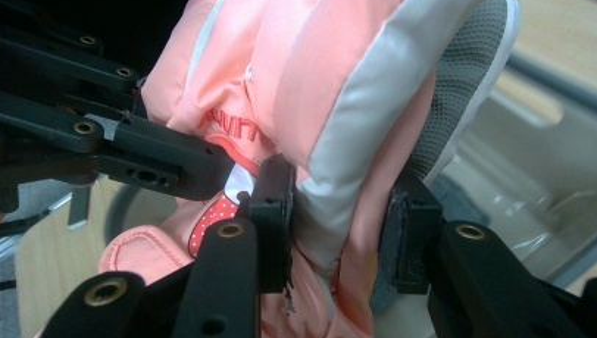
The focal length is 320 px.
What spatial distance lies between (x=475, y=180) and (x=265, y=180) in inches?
8.40

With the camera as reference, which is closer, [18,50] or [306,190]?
[306,190]

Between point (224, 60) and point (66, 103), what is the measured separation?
76mm

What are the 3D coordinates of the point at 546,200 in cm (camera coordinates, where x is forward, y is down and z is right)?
(22.2, 2.2, 17.4)

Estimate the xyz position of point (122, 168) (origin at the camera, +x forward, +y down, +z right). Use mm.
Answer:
(94, 0, -52)

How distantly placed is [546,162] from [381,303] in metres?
0.14

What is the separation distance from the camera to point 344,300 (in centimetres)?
9.6

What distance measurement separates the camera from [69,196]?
34.4 centimetres

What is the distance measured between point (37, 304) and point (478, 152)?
0.41 metres

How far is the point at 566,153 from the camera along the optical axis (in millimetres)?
190

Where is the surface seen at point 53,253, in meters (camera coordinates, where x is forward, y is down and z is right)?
(0.315, 0.084, -0.244)

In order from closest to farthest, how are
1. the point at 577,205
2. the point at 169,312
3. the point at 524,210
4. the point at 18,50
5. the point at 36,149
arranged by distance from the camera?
the point at 169,312 < the point at 36,149 < the point at 18,50 < the point at 577,205 < the point at 524,210

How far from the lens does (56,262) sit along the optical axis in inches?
12.18

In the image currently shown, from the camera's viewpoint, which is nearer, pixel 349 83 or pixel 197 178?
pixel 349 83

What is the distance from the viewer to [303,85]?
7.5cm

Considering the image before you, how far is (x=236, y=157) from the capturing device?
9.5cm

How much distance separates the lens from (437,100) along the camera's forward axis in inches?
4.24

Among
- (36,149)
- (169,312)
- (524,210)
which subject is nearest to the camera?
(169,312)

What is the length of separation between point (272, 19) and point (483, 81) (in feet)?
0.22

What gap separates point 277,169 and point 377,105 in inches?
1.29

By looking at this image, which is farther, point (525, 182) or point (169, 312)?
point (525, 182)

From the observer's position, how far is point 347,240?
0.09 metres

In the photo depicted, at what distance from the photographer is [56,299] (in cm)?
29.1
